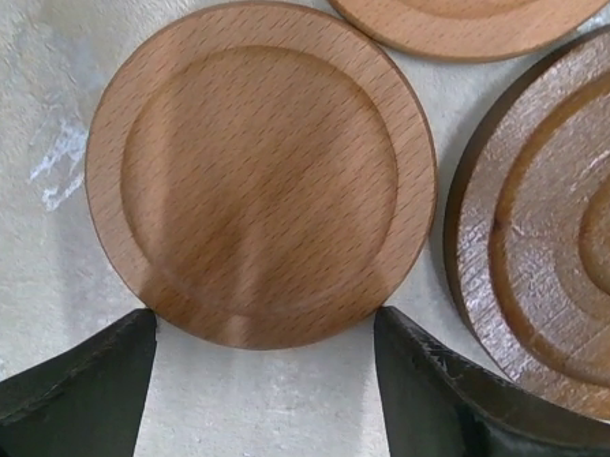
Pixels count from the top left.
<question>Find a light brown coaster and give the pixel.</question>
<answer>(259,172)</answer>
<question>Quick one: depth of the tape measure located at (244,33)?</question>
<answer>No tape measure in view, so I can't say.</answer>
